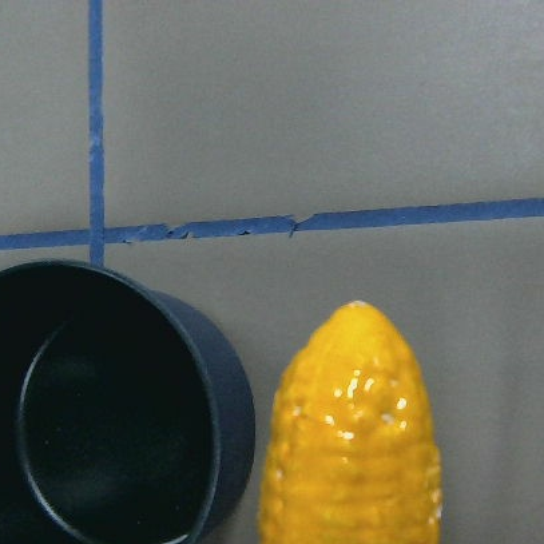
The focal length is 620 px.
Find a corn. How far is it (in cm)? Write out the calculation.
Location: (350, 488)
Opposite edges: (265, 471), (440, 471)
Apparent size = 440 - 265 = 175 px
Physical size ≈ 3.9 cm
Depth = focal length · physical size / apparent size = 620 · 3.9 / 175 = 13.8 cm
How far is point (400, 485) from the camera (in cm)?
12.8
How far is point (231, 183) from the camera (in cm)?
37.8
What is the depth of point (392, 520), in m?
0.13
